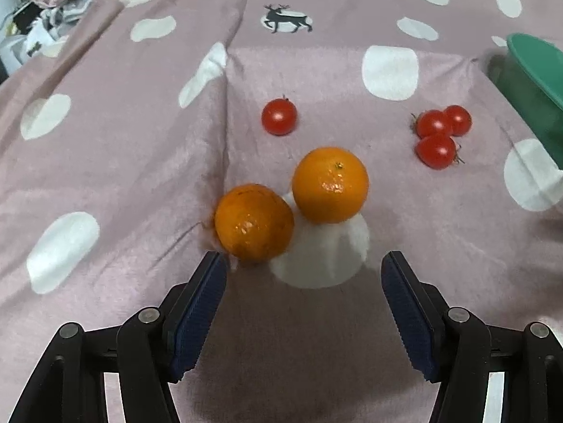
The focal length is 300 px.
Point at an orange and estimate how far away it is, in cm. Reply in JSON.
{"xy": [331, 183], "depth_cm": 16.0}
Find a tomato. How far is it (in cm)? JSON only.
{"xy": [280, 113], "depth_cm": 21.8}
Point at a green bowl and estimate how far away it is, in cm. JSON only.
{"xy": [547, 93], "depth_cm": 19.0}
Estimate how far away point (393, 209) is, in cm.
19.7
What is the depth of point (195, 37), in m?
0.32
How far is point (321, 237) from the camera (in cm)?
17.9
